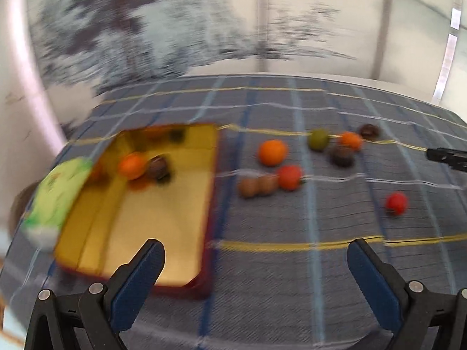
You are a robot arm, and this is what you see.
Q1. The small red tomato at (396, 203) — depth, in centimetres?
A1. Roughly 23.8 centimetres

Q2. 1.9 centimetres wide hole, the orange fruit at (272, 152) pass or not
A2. No

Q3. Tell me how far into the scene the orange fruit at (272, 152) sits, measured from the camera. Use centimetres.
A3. Roughly 30.1 centimetres

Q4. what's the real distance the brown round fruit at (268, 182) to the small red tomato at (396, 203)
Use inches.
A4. Roughly 6.7 inches

